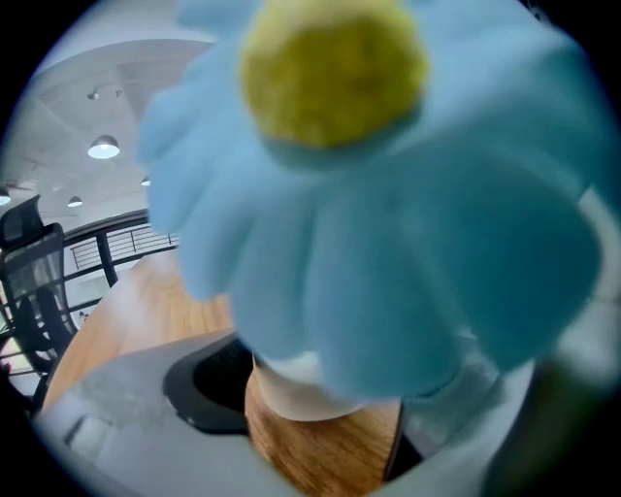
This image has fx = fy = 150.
Q1. At what distance from the camera does the point at column 225, row 308 appear? Use inches. Number only.
A1. 7.9

Q2. Tell me the distance from the viewpoint to the point at column 210, row 328. Use inches. Number only.
A2. 6.1

Q3. Checking: how far is the point at column 217, row 310 from my camera right now? Use inches. Number only.
A3. 7.6

Q4. Could you estimate how far the point at column 210, row 322 is from the camera? Use inches. Number only.
A4. 6.5

Q5. Tell me how far it is between the point at column 225, row 308 and the point at column 210, row 328. Use inches. Number only.
A5. 1.8

